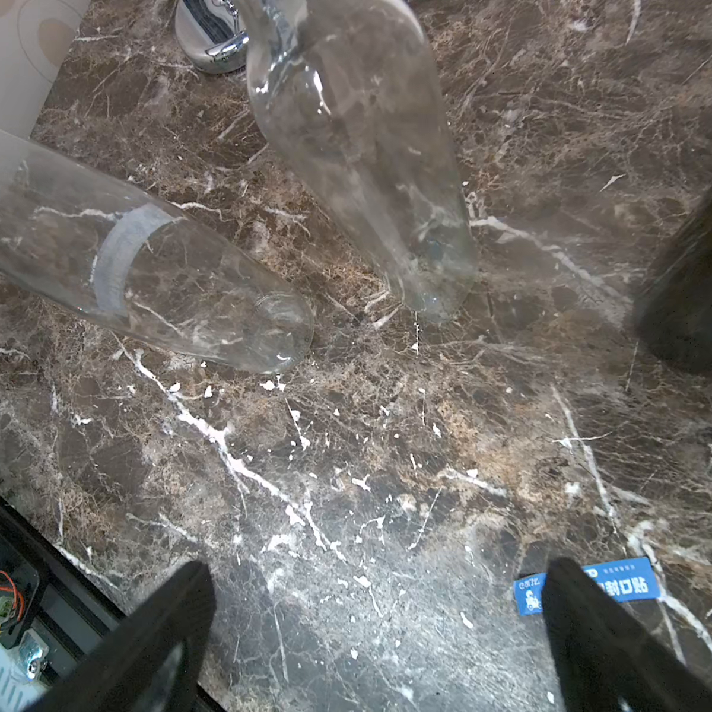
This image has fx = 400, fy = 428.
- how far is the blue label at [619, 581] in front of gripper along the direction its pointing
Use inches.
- Along the gripper's pointing direction, the blue label at [619, 581] lies ahead of the fingertips by 3.6 inches.
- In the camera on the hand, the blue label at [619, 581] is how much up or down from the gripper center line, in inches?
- On the wrist cam picture, the blue label at [619, 581] is away from where the fingers aim, vertically, by 5.0 inches down.
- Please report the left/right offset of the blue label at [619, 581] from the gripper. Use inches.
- Seen from the wrist camera, the blue label at [619, 581] is offset from the fingertips by 5.5 inches right.
